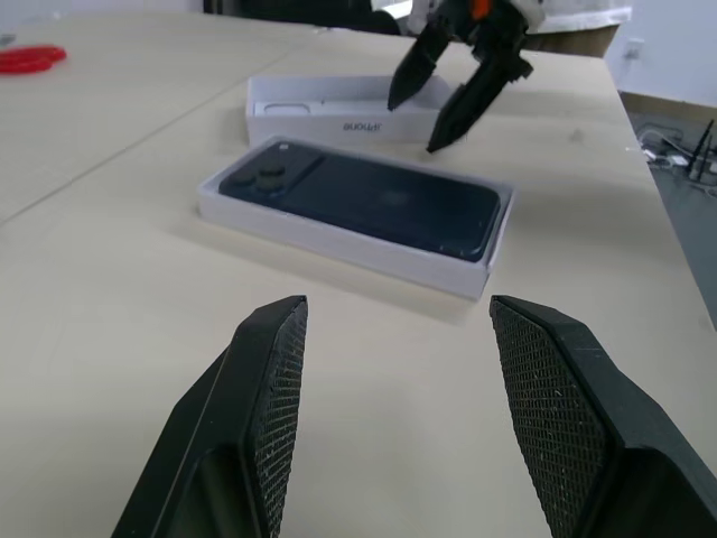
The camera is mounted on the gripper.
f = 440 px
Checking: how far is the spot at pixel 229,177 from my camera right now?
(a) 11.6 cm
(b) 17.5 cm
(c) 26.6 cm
c
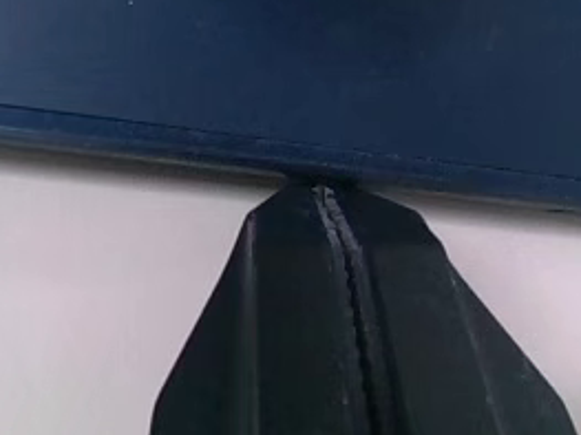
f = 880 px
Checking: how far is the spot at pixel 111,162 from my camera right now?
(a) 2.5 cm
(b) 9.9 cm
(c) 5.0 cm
b
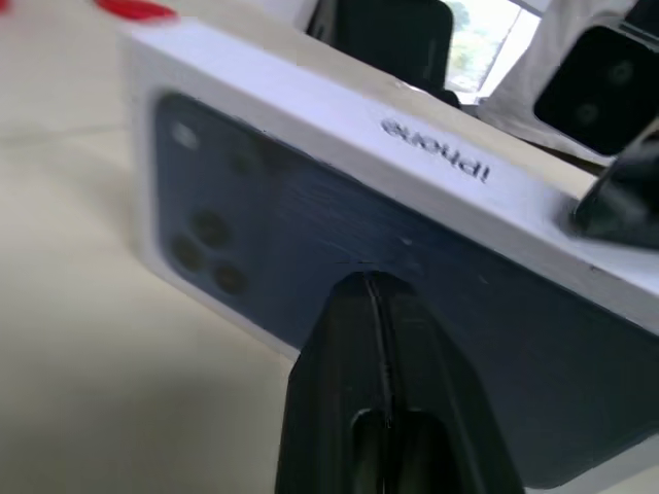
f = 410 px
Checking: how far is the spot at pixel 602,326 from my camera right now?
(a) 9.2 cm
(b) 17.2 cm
a
